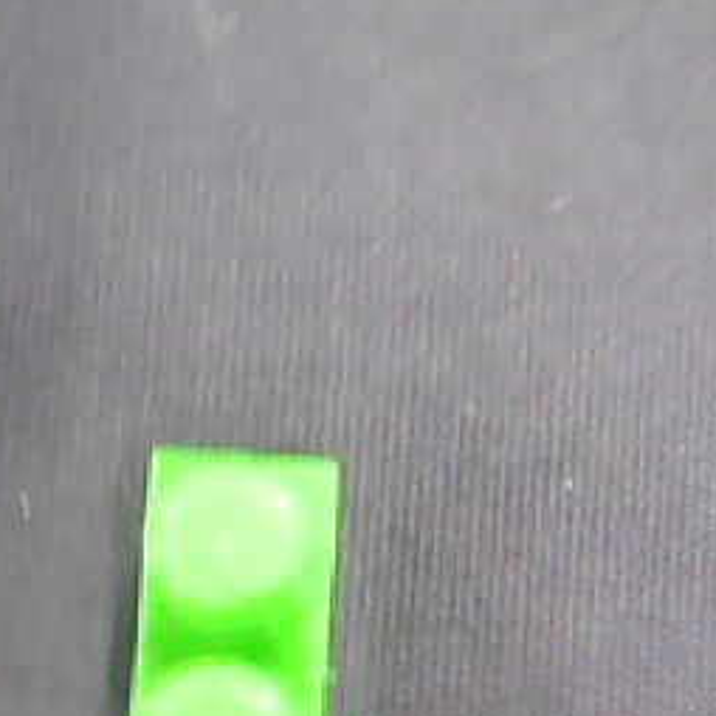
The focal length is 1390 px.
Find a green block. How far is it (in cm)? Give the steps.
Position in the image: (243, 522)
Endpoints: (137, 640), (329, 652)
Size in pixels = √((329 − 137)² + (652 − 640)²) = 192 px
True size ≈ 3.0 cm
Depth = focal length × true size / size in pixels = 1390 × 3.0 / 192 = 21.7 cm
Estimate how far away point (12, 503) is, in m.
0.259
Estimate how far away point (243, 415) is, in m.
0.262
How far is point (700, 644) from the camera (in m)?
0.261
